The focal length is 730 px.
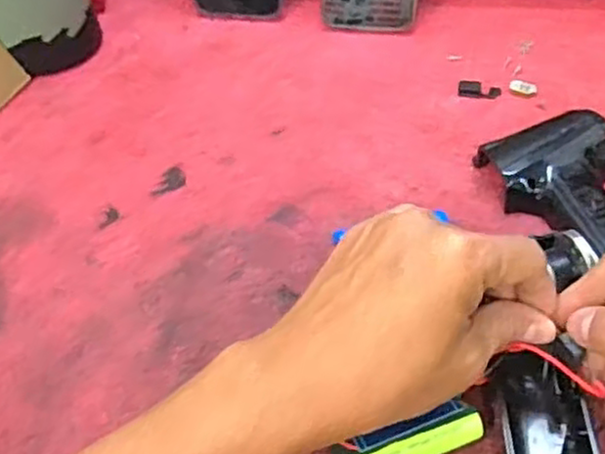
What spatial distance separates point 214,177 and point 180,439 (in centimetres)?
23.9

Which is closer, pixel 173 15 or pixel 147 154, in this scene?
pixel 147 154

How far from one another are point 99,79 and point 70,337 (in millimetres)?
249

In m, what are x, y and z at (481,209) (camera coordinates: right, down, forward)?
(0.110, -0.010, 0.438)

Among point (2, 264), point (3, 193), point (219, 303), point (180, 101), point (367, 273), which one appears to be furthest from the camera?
point (180, 101)

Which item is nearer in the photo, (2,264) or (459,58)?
(2,264)

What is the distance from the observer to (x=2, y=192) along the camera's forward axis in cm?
49.4

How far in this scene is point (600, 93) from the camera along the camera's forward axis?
19.78 inches

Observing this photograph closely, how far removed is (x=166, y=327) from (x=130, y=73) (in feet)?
0.869

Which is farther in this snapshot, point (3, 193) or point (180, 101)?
point (180, 101)

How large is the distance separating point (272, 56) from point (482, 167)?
206 mm

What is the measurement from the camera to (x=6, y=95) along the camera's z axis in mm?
563

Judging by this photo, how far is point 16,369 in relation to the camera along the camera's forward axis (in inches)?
15.40

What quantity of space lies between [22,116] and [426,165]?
295 millimetres

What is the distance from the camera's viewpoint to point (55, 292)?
1.409 ft

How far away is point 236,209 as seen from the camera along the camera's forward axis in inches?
17.54

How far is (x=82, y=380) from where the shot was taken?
380 mm

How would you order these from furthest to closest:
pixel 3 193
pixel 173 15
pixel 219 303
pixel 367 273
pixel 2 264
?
pixel 173 15
pixel 3 193
pixel 2 264
pixel 219 303
pixel 367 273

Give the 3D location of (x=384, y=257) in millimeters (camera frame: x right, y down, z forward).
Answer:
(32, 12, 277)

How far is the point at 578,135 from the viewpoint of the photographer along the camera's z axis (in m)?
0.435

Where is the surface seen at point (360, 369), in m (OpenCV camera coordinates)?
(0.022, 0.052, 0.263)

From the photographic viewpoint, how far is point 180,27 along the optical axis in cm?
62.8

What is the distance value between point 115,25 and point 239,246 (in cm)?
30.7
